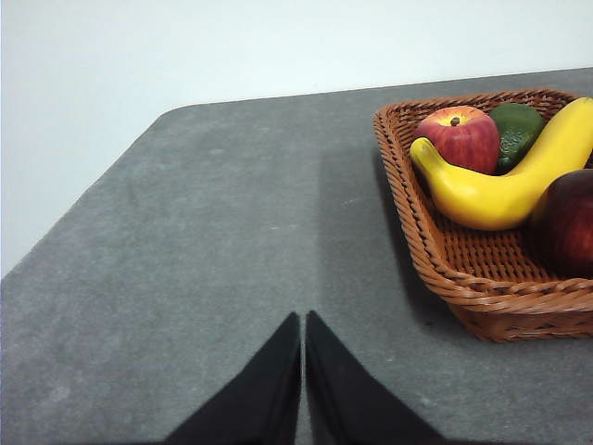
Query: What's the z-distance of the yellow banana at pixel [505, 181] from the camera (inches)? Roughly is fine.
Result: ~12 in
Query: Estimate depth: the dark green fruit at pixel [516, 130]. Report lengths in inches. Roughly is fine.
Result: ~14 in
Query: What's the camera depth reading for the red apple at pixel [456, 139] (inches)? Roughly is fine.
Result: ~13 in
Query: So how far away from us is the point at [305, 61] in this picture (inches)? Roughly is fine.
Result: ~27 in
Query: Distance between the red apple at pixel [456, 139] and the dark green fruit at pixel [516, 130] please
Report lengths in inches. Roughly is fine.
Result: ~3 in
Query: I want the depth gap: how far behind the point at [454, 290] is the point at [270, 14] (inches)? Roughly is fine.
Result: ~17 in
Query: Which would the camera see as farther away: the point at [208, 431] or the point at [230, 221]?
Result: the point at [230, 221]
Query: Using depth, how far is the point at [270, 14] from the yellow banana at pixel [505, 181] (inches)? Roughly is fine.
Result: ~19 in
